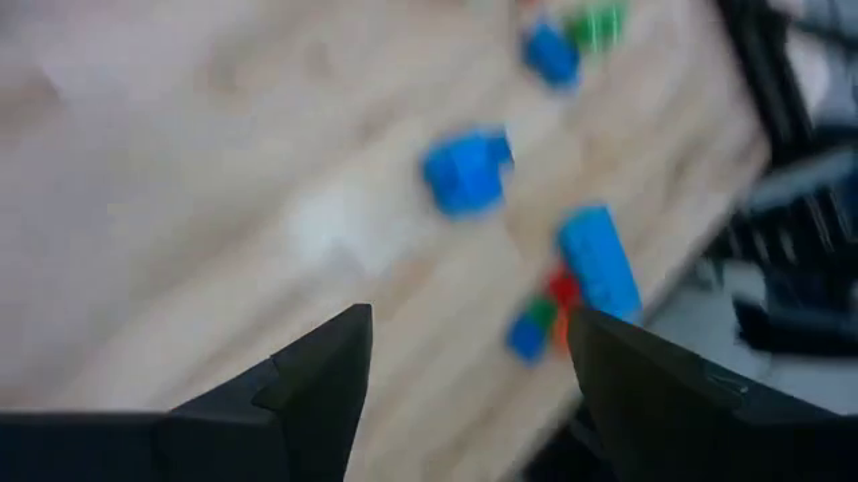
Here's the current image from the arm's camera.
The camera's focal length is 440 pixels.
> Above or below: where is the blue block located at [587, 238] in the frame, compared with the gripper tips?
In the frame, the blue block located at [587, 238] is above the gripper tips.
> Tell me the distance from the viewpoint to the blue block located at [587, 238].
45.5 cm from the camera.
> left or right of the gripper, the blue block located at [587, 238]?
Should be right.
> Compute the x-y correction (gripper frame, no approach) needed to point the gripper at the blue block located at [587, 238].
Move 15.1 cm to the right and 9.4 cm down.
